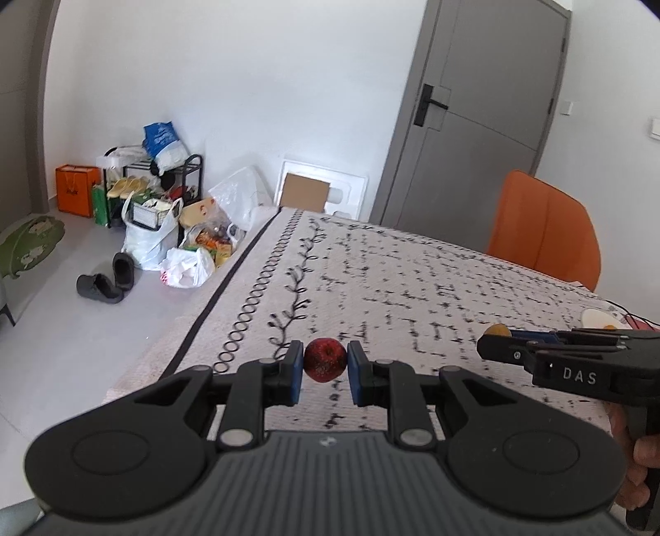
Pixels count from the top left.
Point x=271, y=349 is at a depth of 20.9 cm.
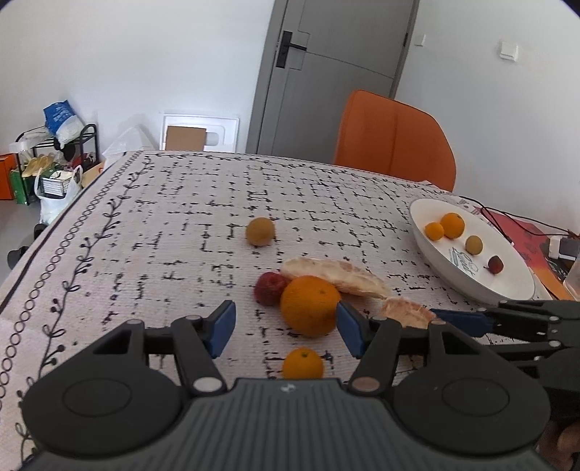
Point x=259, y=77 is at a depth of 134.1 cm.
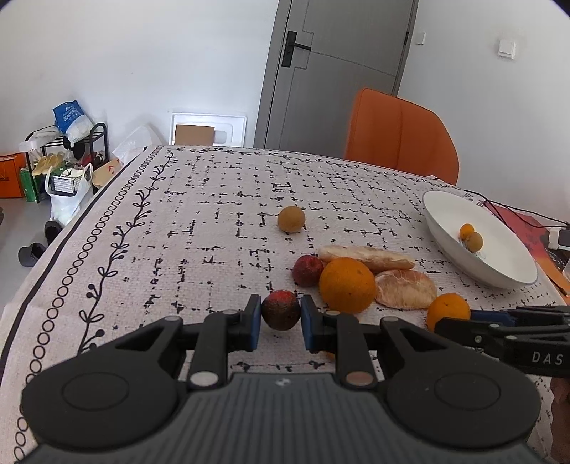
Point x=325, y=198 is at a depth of 32.9 cm.
